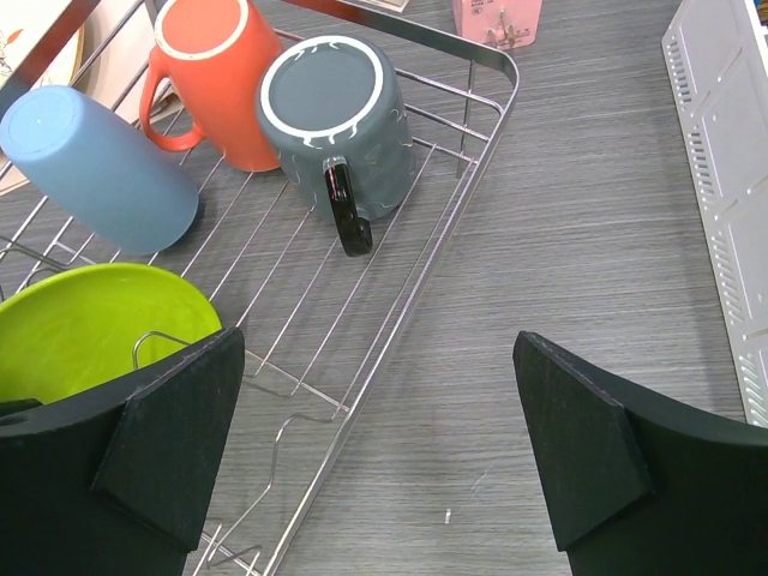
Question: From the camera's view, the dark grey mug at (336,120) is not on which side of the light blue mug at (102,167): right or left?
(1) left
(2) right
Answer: (1) left

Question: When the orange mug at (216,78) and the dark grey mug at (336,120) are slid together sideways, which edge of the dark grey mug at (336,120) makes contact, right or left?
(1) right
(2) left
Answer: (2) left

